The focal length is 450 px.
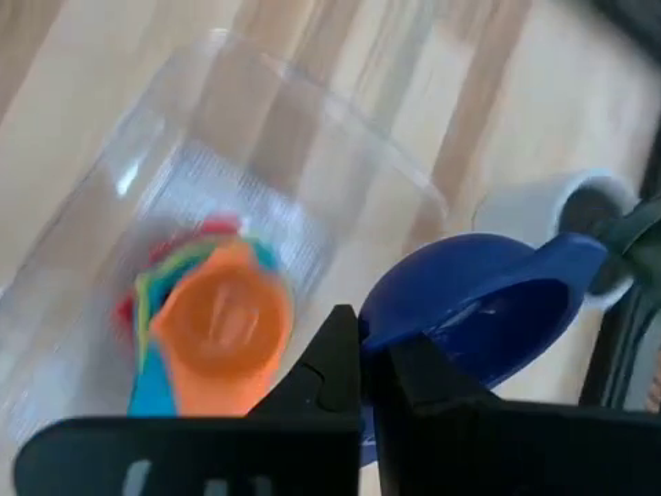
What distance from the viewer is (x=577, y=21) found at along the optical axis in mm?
425

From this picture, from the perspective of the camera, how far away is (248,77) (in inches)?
11.53

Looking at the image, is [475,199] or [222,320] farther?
[475,199]

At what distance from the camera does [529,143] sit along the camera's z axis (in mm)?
397

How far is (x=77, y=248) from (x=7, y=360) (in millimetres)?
70

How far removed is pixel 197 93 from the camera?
27.8 cm

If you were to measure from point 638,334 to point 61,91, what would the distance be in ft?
1.652

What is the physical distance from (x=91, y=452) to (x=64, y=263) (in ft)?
0.825

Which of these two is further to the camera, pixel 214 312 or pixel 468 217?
pixel 468 217

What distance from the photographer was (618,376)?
16.27 inches

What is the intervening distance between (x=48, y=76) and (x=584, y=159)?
0.435m

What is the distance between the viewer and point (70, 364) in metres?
0.245

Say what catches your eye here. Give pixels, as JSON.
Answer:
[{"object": "dark blue plastic measuring cup", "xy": [489, 303]}, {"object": "clear rectangular plastic basket", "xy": [69, 276]}]

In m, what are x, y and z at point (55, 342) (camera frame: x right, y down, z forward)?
(-0.155, 0.053, 0.242)

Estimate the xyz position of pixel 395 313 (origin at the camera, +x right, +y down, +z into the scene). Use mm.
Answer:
(13, 14, 93)

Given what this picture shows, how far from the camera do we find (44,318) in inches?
9.45

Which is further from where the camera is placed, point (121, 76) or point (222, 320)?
point (121, 76)

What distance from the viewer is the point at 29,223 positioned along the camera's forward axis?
0.238 metres
